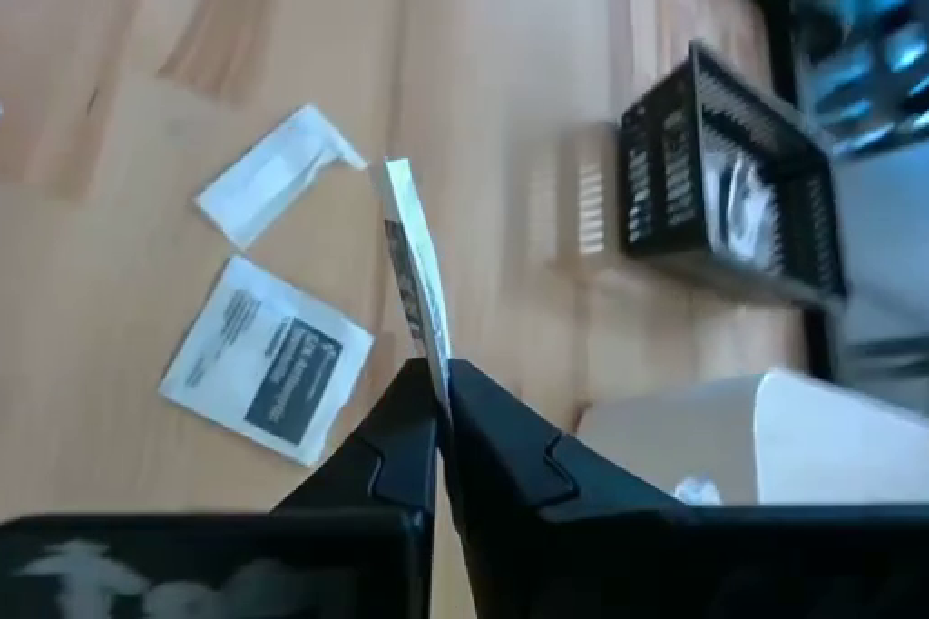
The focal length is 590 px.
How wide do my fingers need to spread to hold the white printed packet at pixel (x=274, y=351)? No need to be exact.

6 centimeters

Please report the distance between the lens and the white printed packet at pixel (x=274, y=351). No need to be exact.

19 centimeters

